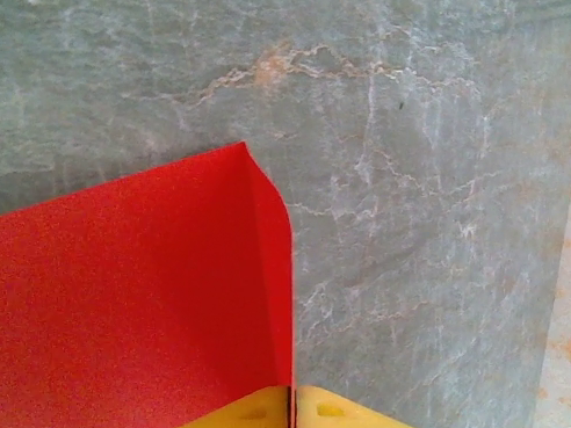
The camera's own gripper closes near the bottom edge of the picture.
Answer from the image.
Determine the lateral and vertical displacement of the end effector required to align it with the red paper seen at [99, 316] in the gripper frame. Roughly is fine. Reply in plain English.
The end effector points straight at the red paper seen at [99, 316] after shifting 2 inches to the left and 0 inches up.
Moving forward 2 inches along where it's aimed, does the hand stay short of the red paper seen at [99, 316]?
no
